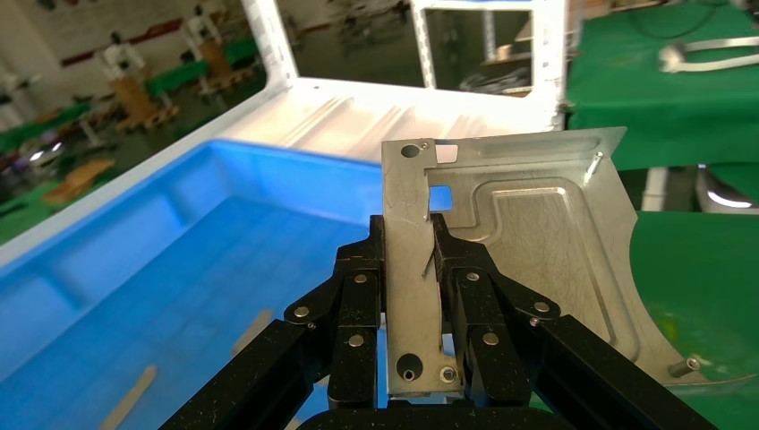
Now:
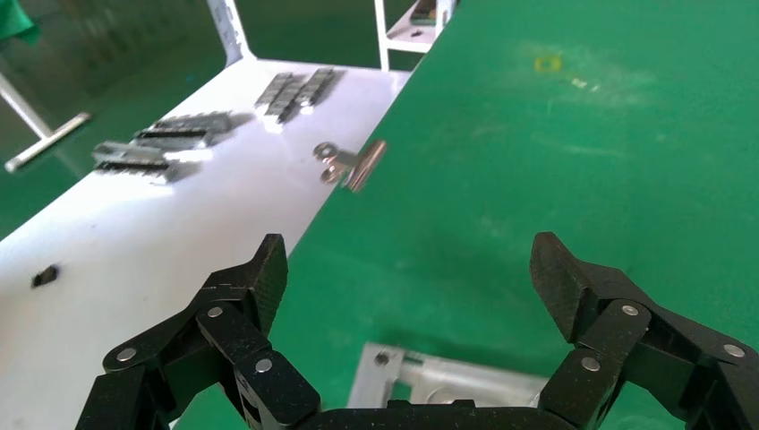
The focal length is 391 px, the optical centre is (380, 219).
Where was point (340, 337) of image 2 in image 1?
out of view
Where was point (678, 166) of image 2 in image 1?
out of view
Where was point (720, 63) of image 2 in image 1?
out of view
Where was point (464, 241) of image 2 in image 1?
out of view
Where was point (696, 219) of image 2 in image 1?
out of view
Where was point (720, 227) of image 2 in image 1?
out of view
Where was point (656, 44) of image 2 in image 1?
out of view
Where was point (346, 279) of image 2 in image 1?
out of view
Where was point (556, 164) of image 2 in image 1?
out of view
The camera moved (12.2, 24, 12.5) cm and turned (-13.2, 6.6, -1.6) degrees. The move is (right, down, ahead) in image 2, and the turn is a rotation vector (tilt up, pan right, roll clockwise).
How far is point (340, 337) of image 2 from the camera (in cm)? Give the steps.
In image 1: out of view, so can't triangulate
Depth by eye ≈ 28.7 cm
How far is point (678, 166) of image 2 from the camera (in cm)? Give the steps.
In image 1: out of view, so can't triangulate
Depth by eye ≈ 35.5 cm
